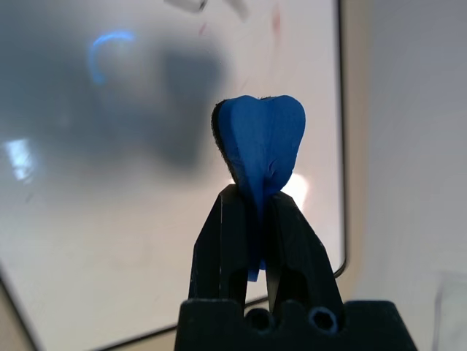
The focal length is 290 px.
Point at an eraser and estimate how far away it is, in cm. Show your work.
Location: (259, 142)
Edge pixels: (258, 99), (258, 269)
Size in pixels = 269 - 99 = 170 px
Physical size ≈ 6.3 cm
Distance = focal length × physical size / size in pixels = 290 × 6.3 / 170 = 10.7 cm
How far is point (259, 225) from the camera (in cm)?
10.8
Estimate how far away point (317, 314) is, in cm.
6.4
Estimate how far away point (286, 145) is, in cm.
11.1
